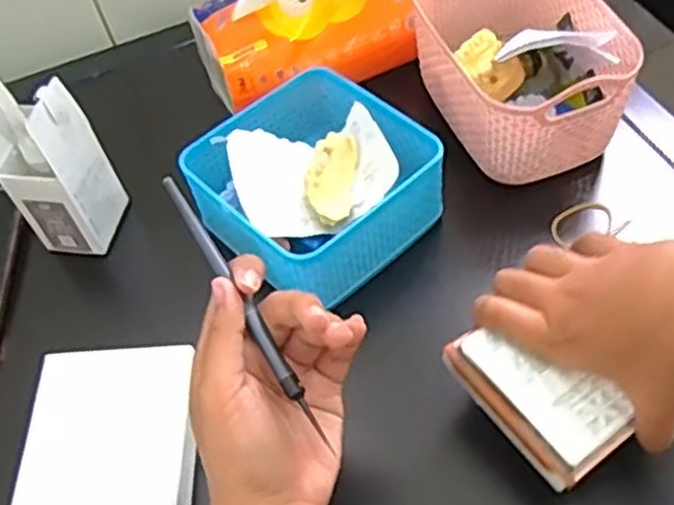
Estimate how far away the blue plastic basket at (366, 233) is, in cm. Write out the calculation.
Edges: (231, 252), (401, 112)
Physical size ≈ 14.6 cm
Apparent size = √((401 - 231)² + (252 - 112)²) = 220 px
Focal length ≈ 750 px
Depth = focal length · physical size / apparent size = 750 · 14.6 / 220 = 49.8 cm
